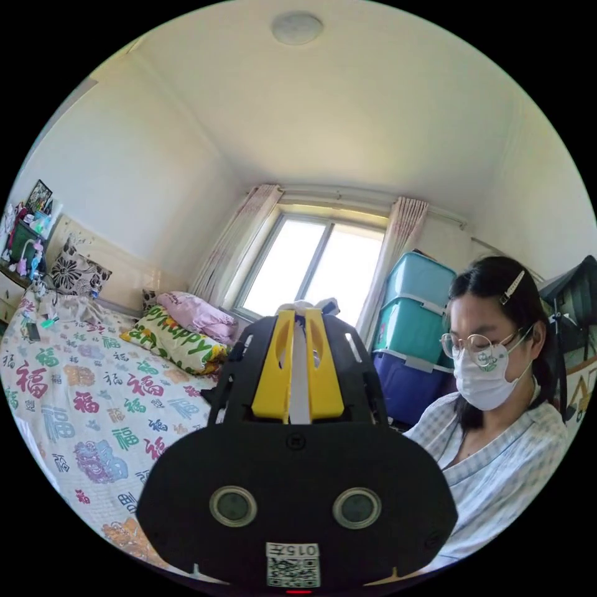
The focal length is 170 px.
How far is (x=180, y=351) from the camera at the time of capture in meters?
1.172

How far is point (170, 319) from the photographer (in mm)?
1380

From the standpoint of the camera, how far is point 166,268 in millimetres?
1809

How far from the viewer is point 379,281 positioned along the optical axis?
1.448 meters

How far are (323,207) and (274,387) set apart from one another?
2.364 metres

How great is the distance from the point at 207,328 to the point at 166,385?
67.8 centimetres

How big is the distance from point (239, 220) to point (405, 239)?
2.094 meters

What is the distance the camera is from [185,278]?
2.101 m

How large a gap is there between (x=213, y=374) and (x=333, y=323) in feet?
5.210

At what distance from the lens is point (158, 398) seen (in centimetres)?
66.5

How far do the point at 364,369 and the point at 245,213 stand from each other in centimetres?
264.7

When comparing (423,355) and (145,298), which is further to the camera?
(145,298)

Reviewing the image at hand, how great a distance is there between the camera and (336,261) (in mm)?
1981

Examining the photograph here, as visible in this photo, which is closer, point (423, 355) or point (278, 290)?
point (423, 355)

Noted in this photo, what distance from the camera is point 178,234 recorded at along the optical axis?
181.3 cm

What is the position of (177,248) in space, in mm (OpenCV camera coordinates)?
(-1637, -731, 1877)

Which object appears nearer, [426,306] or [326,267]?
[426,306]

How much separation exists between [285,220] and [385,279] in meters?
1.722

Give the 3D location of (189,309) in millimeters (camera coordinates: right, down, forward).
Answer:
(-1061, 46, 1451)

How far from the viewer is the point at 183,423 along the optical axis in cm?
61.7

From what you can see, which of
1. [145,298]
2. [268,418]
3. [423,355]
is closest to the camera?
[268,418]

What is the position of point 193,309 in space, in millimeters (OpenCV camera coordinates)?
(-1029, 46, 1467)

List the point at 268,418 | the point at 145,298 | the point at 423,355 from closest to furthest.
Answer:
the point at 268,418, the point at 423,355, the point at 145,298
